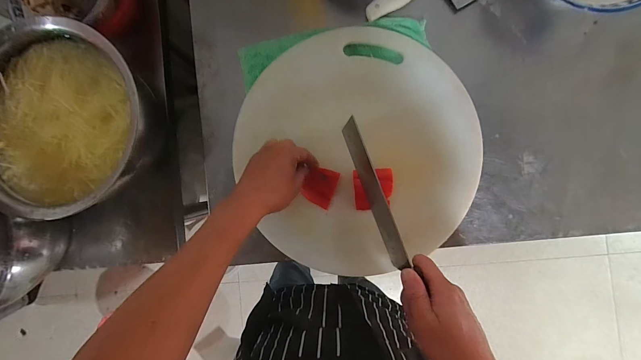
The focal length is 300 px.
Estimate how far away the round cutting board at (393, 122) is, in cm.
46.0
